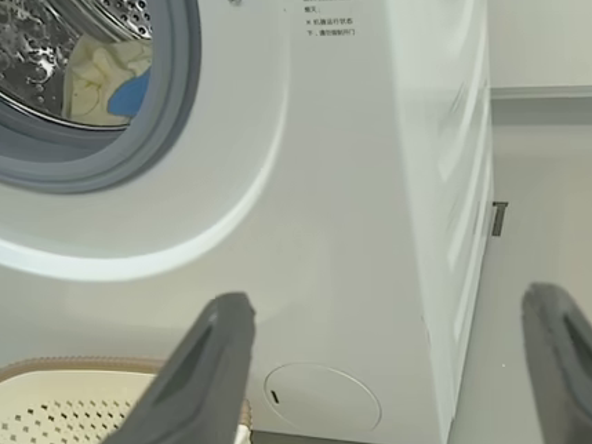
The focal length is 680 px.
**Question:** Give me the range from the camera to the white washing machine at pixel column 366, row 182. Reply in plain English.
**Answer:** Maybe 45.0 cm.

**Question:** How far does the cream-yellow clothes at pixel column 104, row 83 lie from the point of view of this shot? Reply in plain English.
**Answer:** Depth: 70.0 cm.

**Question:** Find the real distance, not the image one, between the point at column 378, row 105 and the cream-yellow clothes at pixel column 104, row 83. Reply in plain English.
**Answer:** Roughly 37.8 cm in a straight line.

